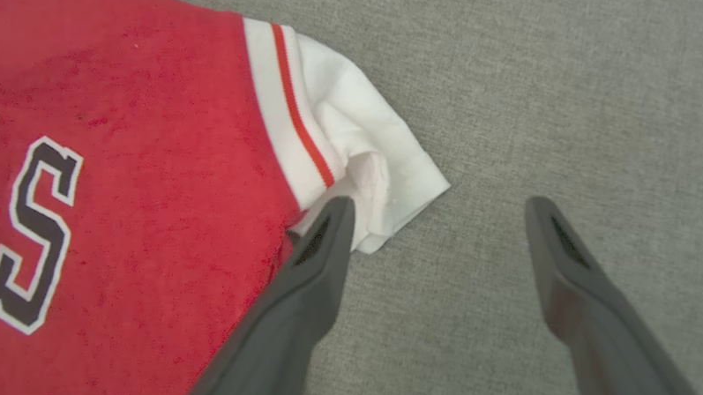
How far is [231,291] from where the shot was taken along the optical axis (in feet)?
0.554

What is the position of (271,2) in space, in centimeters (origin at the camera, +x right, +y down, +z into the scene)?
(-3.6, -8.8, 19.9)

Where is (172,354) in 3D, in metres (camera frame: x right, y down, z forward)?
(-0.064, 0.056, 0.169)

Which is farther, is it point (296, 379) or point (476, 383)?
point (476, 383)

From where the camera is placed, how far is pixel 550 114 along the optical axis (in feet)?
0.576

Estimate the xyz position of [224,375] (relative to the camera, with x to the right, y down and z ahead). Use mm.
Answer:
(-19, 27, 69)

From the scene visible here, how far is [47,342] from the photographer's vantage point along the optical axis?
0.173m

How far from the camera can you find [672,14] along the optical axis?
18.0 cm

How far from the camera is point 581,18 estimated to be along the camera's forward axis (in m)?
0.183

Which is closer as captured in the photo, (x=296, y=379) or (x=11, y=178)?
(x=296, y=379)

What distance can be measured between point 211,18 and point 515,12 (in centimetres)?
12.9

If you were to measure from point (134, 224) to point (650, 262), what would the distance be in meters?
0.206

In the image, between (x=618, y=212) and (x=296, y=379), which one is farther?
(x=618, y=212)

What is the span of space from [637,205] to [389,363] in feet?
0.402

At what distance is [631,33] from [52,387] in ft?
0.908

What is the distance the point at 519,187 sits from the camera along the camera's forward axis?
0.562 ft

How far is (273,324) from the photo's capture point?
0.077 m

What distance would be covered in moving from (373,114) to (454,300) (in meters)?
0.080

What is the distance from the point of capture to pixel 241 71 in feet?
0.537

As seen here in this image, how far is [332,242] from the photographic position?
0.094 metres

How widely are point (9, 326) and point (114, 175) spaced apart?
0.064m
